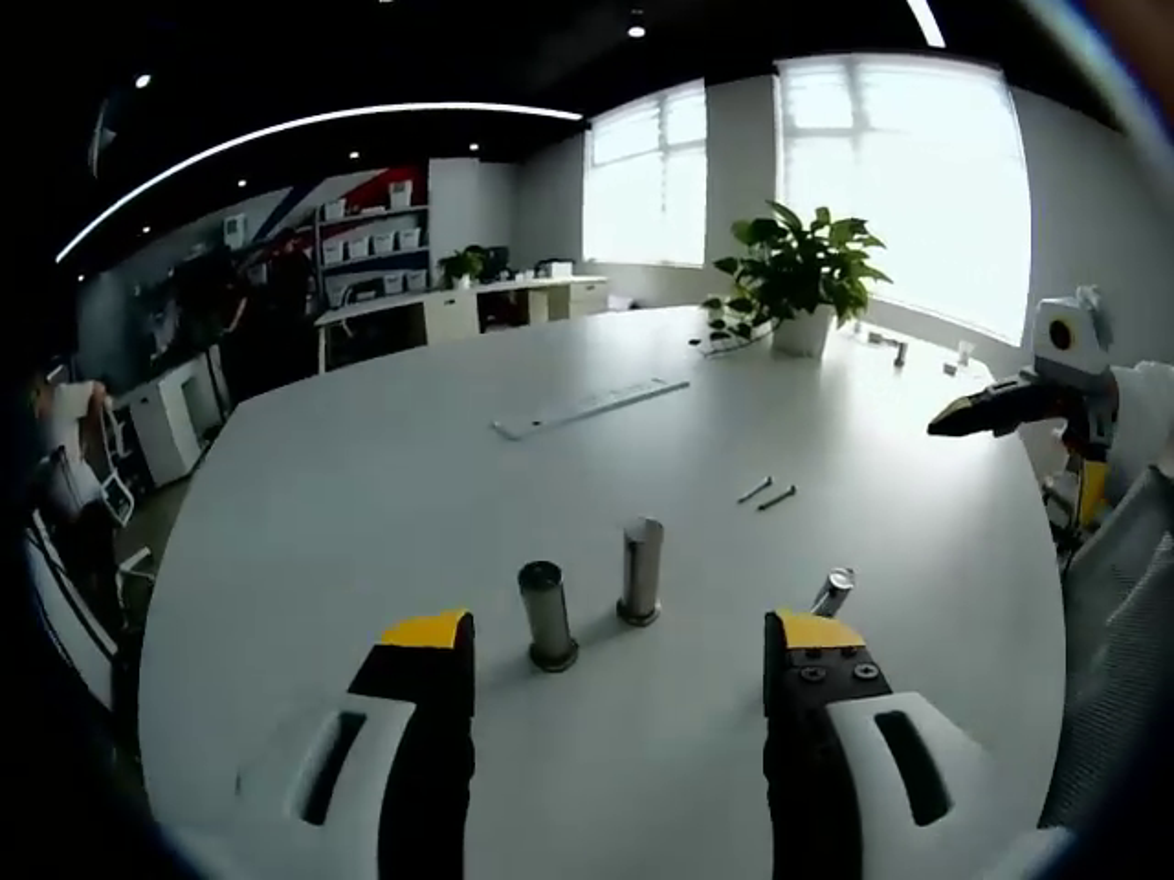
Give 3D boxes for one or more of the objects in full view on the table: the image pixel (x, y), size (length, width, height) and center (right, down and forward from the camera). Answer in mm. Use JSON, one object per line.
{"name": "metal cylinder", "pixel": [553, 649], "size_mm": [21, 17, 64], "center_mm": [-18, 87, 168]}
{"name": "metal cylinder", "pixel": [639, 604], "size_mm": [18, 16, 64], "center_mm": [27, 73, 191]}

